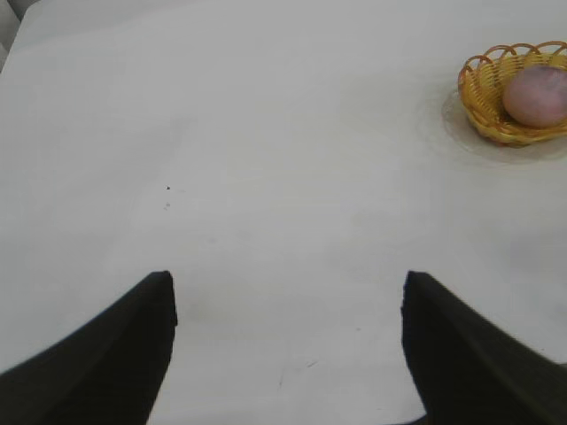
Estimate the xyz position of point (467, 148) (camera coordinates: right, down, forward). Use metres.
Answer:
(0.177, -0.052, 0.457)

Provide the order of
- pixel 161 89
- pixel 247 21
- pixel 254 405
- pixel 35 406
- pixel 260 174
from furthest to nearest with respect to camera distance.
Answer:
pixel 247 21, pixel 161 89, pixel 260 174, pixel 254 405, pixel 35 406

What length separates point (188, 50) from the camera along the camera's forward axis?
56.7cm

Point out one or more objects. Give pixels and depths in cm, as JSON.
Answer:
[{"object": "peach", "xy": [537, 95], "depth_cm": 42.9}, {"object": "basket", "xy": [483, 106], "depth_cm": 46.4}]

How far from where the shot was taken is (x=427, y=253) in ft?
1.28

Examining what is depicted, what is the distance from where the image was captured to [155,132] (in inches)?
19.11

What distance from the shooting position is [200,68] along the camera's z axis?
54.5 centimetres

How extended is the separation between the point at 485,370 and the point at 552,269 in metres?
0.35

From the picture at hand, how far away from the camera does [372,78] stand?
1.714 ft

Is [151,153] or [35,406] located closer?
[35,406]

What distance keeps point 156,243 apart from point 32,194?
0.14 metres

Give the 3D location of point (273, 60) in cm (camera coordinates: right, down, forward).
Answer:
(-1.9, -16.8, 54.8)

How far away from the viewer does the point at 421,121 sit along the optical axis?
1.576 ft

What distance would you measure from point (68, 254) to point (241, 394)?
19.7 centimetres

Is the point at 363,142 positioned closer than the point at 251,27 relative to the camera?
Yes

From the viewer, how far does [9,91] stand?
0.53m

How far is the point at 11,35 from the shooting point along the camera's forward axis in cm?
63.6

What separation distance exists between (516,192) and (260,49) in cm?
33.3
